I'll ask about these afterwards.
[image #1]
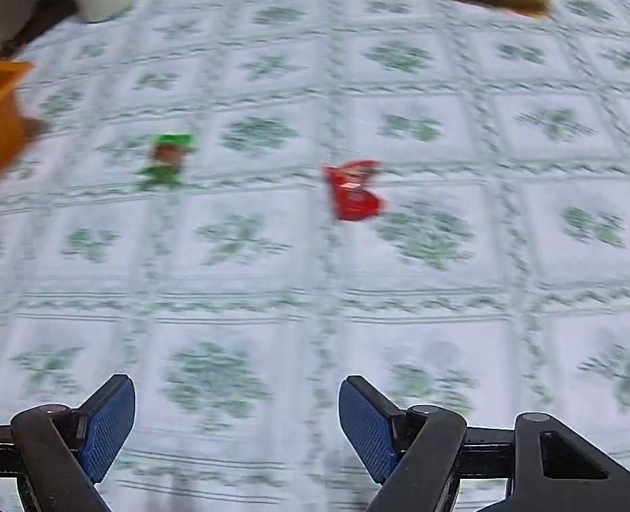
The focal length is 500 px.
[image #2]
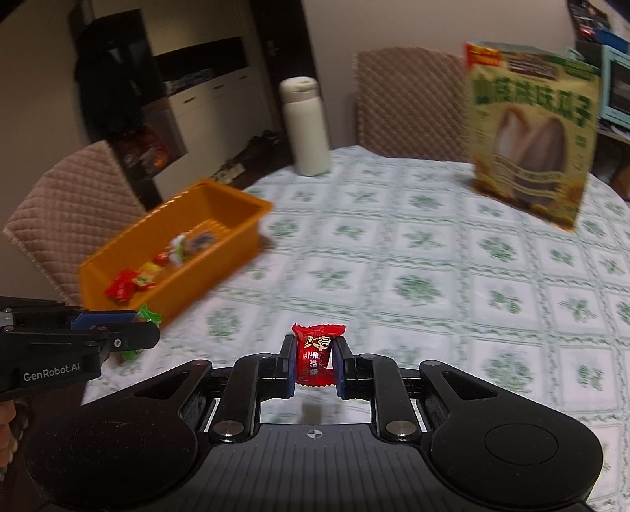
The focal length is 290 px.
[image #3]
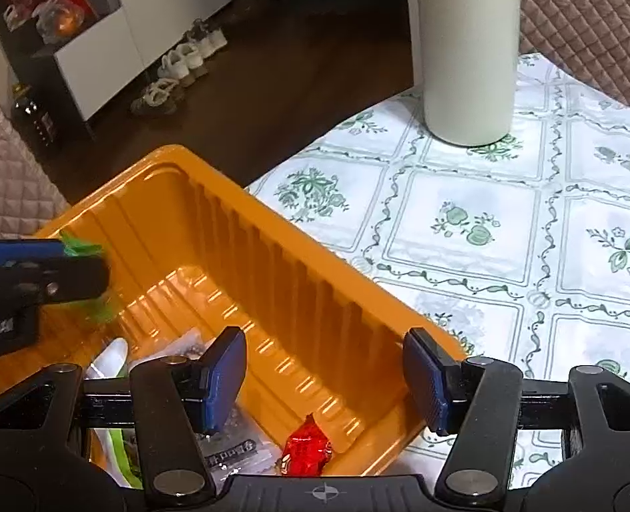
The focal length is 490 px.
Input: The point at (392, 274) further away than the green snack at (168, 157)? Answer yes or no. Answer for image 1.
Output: No
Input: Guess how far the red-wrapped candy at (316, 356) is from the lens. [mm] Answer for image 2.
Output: 135
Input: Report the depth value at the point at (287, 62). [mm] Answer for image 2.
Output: 2429
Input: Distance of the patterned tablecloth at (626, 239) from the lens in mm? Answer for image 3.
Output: 257
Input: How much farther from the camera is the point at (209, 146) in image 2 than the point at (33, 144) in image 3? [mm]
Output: 430
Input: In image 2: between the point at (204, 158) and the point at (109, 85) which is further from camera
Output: point at (204, 158)
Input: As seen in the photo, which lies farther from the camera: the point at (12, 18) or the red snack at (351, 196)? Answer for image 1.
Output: point at (12, 18)
